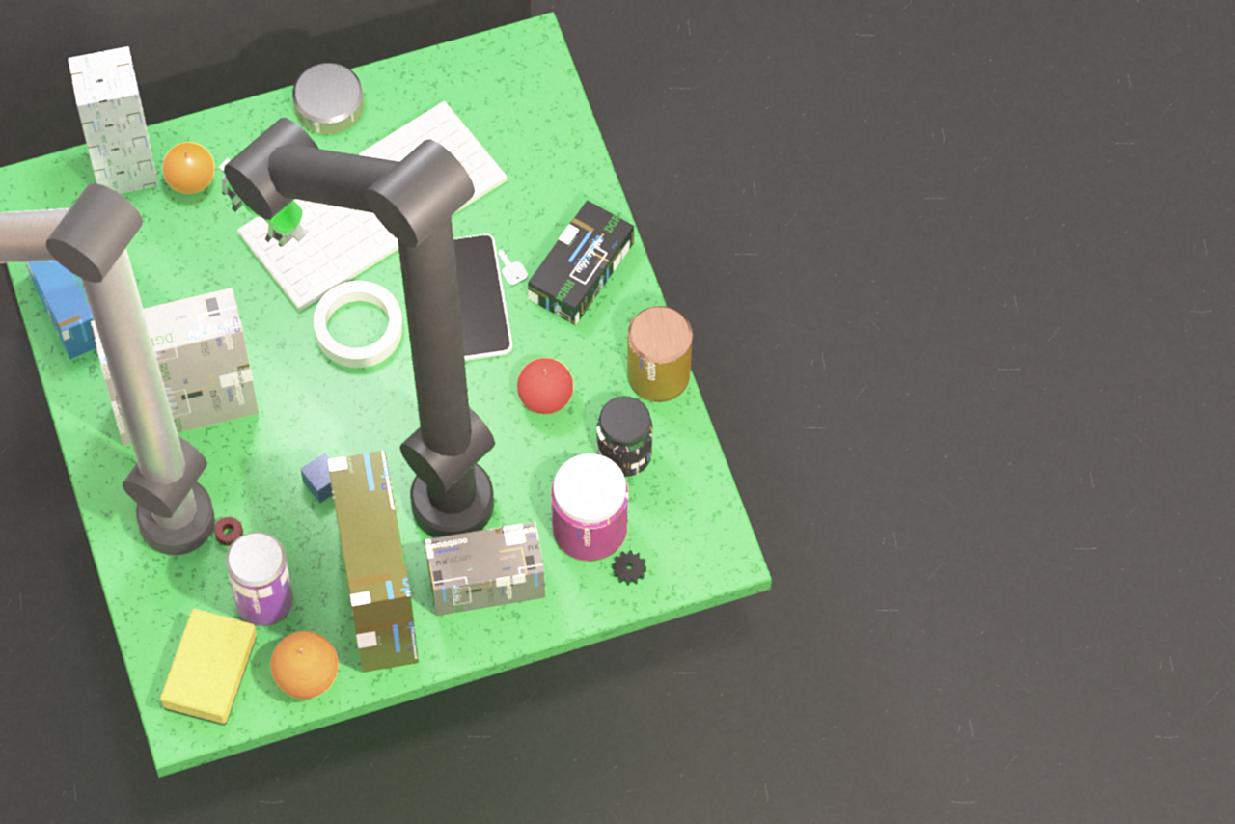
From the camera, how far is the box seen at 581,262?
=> About 4.27 m.
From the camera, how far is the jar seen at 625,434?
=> About 4.11 m.
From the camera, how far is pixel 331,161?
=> About 3.62 m.
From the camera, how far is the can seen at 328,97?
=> About 4.38 m.
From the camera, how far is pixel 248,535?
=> About 4.03 m.
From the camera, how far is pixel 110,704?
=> About 4.79 m.
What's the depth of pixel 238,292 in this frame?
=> About 4.30 m.
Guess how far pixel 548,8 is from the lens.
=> About 5.27 m.
